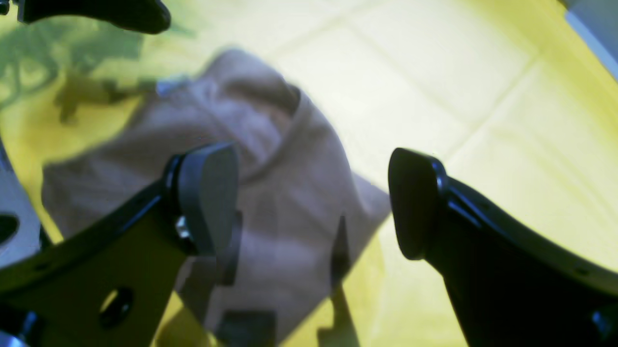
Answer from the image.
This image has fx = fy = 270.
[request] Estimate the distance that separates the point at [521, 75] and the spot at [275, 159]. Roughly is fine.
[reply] 0.39 metres
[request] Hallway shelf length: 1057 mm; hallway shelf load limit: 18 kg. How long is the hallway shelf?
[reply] The hallway shelf is 1057 mm long.
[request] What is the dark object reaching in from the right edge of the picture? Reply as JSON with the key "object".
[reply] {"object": "gripper finger"}
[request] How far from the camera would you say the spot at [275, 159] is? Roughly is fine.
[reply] 0.18 metres
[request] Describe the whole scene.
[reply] A crumpled greyish-brown cloth lies on a pale yellow surface. Dark gripper fingers reach in from the lower left and right, and another dark object pokes in at the top left. The picture is rather blurry.
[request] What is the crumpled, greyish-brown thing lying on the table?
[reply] It is a piece of cloth.
